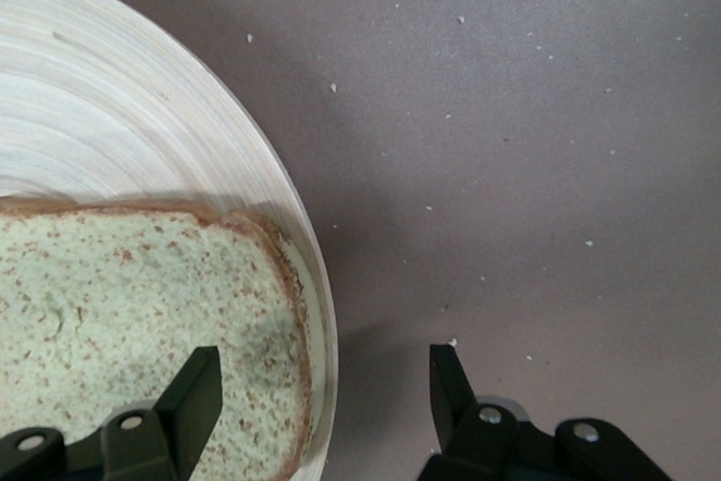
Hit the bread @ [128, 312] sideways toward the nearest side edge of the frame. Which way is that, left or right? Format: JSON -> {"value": "left"}
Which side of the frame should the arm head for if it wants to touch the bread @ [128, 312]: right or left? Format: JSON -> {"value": "left"}
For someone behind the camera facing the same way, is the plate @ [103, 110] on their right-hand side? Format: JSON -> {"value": "no"}
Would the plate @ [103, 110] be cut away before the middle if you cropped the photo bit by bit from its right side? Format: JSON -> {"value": "no"}
